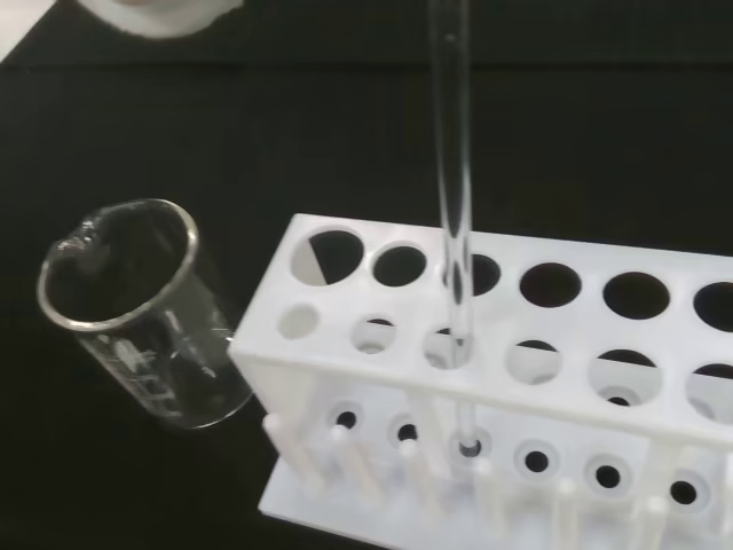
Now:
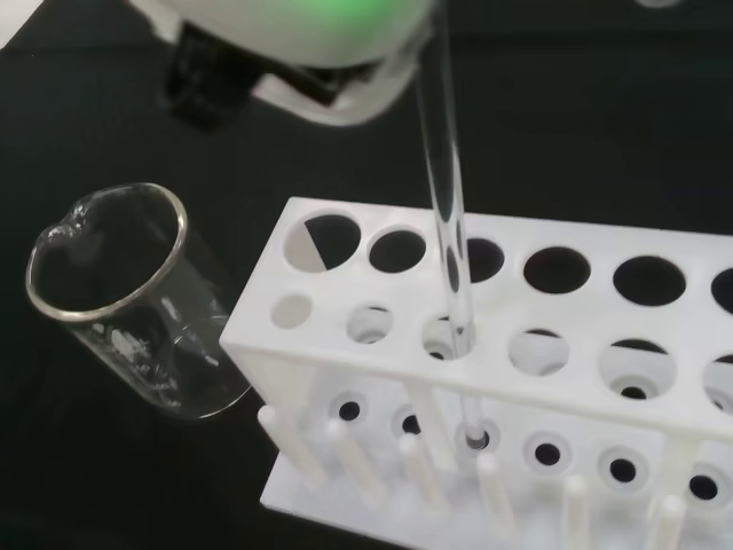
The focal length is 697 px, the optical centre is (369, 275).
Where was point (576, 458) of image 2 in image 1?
[564, 465]
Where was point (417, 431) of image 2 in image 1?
[415, 438]
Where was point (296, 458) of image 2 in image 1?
[296, 465]
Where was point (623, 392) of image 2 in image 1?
[611, 400]
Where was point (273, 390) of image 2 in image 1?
[276, 399]
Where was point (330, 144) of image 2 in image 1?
[325, 163]
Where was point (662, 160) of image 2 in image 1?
[643, 184]
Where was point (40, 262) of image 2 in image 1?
[52, 274]
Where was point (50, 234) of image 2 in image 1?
[61, 247]
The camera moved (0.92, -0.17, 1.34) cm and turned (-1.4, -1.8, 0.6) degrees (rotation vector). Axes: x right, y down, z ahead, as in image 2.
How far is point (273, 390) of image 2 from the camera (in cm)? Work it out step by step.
In image 1: (276, 399)
Lens distortion: small
Corrected for the turn = (276, 399) rotated by (1.4, 1.8, -0.6) degrees = (300, 382)
Shift in x = 300 - 273 = 27 px
Pixels from centre = 300 - 369 = -69 px
Depth = (focal length * move right - pixels from centre * move ahead) / shift = (697 * 0.92 - (-69) * 1.34) / 27 = (641.24 - (-92.46)) / 27 = 733.7 / 27 = 27.2 cm
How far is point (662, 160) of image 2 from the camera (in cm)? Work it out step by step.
In image 1: (643, 184)
Lens distortion: small
Corrected for the turn = (643, 184) rotated by (1.4, 1.8, -0.6) degrees = (669, 162)
Shift in x = 669 - 662 = 7 px, too small to triangulate
Depth by eye: about 36.7 cm
